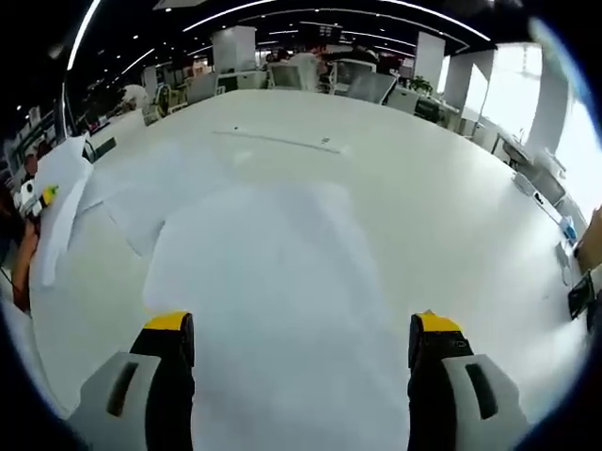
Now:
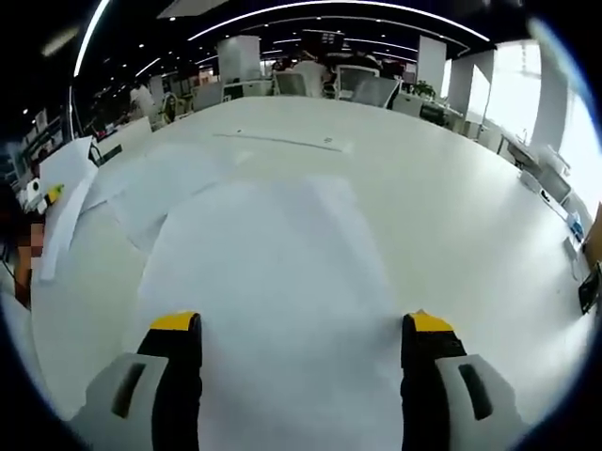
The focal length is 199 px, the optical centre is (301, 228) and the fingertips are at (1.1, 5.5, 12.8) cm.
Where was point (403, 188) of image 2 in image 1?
[398, 193]
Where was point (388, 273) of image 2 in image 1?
[384, 278]
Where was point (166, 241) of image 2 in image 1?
[167, 248]
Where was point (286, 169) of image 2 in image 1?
[284, 172]
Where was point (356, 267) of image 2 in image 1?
[352, 272]
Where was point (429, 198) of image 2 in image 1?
[423, 204]
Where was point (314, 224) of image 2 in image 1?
[312, 230]
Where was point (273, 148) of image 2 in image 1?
[270, 149]
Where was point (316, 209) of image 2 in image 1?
[314, 214]
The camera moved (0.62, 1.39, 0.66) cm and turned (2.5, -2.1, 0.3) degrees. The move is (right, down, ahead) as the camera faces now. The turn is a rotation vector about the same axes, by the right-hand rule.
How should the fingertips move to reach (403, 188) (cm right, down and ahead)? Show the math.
Match in image 1: (398, 193)
Lens distortion: too large to triangulate
Depth ~ 22.5 cm
Right of the camera ~ 12.9 cm
Down from the camera ~ -5.1 cm
Offset = (right, down, depth) - fingertips = (12.9, -5.1, 22.5) - (1.1, 5.5, 12.8) = (11.8, -10.6, 9.7) cm
Between the fingers? no
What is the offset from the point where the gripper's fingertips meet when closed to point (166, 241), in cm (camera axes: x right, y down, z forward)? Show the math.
Match in image 1: (167, 248)
Lens distortion: large, but it has little effect on this depth
Without the rotation = (167, 248) rotated by (-2.5, 2.1, -0.3) degrees = (177, 257)
Shift in y = 257 - 241 = 16 px
Pixels from centre = 257 - 228 = 29 px
Depth = (focal length * move down - pixels from centre * move ahead) / shift = (199 * 1.39 - 29 * 0.66) / 16 = (276.61 - 19.14) / 16 = 257.47 / 16 = 16.1 cm
Right of the camera ~ -13.1 cm
Down from the camera ~ 1.3 cm
Offset = (right, down, depth) - fingertips = (-13.1, 1.3, 16.1) - (1.1, 5.5, 12.8) = (-14.2, -4.2, 3.3) cm
Between the fingers? no
